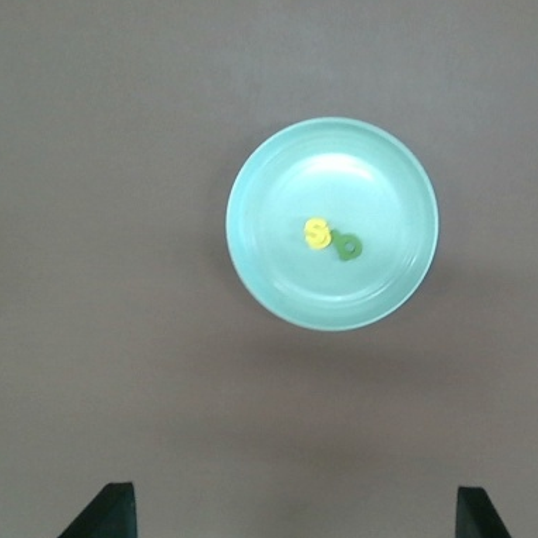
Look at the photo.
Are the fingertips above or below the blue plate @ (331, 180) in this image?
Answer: below
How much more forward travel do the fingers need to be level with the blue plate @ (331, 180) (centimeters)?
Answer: 37.5 cm
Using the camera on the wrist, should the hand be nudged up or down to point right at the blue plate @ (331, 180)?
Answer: up
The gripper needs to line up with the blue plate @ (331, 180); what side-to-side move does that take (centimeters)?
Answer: right 0.9 cm
